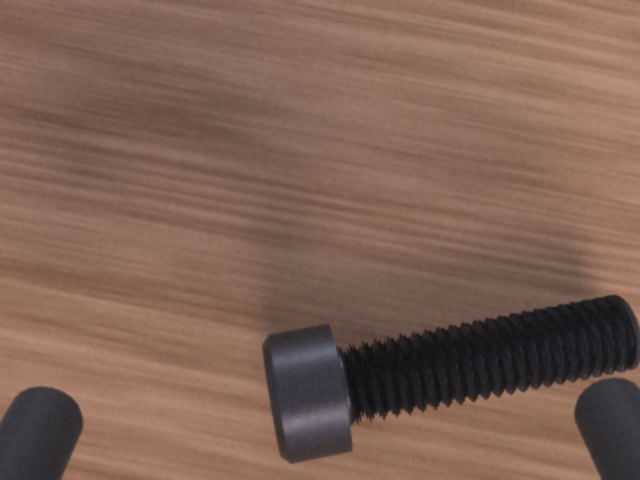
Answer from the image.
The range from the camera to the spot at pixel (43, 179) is 21 centimetres.
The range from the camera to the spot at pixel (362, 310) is 20 centimetres.
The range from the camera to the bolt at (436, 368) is 18 centimetres.
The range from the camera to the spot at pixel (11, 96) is 22 centimetres.
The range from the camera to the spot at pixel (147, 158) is 21 centimetres.
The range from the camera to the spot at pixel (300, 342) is 17 centimetres.
